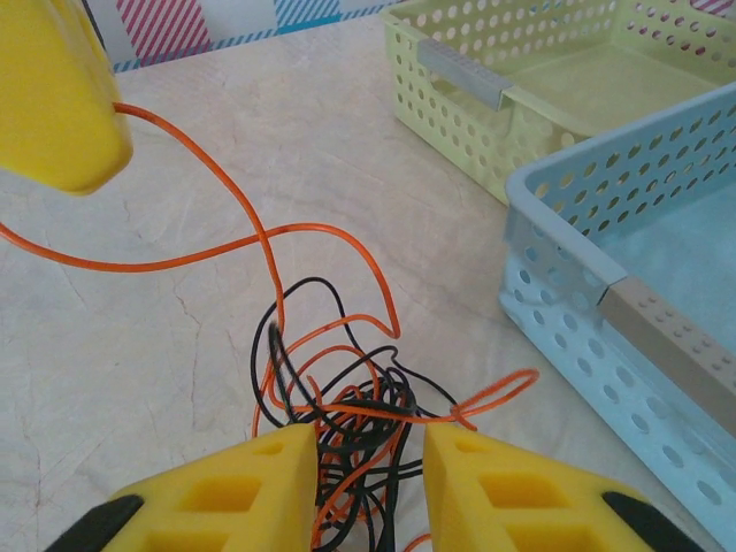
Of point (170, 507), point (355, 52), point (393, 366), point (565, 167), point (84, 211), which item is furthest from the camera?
point (355, 52)

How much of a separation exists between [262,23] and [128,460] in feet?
1.756

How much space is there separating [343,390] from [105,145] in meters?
0.161

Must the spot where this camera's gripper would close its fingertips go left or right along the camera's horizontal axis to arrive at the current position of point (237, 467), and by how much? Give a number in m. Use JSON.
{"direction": "left", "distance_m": 0.021}

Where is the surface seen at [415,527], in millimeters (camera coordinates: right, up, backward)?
(21, -99, -178)

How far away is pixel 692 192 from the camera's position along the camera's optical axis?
281 millimetres

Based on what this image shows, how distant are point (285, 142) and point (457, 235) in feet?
0.549

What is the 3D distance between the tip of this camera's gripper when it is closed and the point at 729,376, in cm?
10.6

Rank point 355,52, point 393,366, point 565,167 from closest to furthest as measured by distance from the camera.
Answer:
point 565,167 < point 393,366 < point 355,52

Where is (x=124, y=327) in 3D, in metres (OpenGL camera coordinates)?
(-0.132, -0.027, -0.249)

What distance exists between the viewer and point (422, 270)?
0.880ft

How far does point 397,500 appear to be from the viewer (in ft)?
0.595

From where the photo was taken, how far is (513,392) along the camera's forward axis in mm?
214

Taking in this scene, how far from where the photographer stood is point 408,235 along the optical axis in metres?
0.289

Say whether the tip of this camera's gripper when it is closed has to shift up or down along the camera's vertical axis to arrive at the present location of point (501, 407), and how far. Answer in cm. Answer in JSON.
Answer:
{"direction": "down", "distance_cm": 2.5}

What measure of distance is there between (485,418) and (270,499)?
164 millimetres

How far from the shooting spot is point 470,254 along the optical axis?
10.82 inches

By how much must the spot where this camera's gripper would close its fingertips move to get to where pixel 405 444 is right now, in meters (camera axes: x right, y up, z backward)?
(0.017, -0.039, -0.106)

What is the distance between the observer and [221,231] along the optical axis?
298 millimetres

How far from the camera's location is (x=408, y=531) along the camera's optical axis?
0.177 meters

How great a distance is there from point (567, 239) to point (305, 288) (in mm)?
148

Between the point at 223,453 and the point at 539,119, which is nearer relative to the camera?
the point at 223,453

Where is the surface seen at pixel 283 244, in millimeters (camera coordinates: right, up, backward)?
(-50, 21, -287)

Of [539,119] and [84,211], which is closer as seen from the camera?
[539,119]

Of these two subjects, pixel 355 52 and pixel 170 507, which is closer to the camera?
pixel 170 507

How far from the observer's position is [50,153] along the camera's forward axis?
0.256 ft
